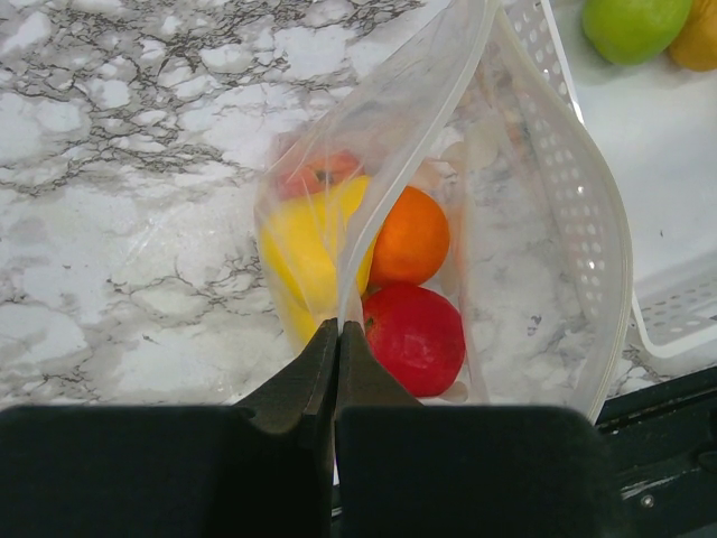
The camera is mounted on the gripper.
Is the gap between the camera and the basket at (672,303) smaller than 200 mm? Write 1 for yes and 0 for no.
0
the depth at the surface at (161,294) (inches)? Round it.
14 in
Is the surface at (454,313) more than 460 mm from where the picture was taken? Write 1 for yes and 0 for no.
0
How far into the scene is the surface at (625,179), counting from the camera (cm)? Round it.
39 cm
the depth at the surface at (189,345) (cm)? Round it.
36 cm
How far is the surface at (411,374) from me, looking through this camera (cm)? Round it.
27 cm
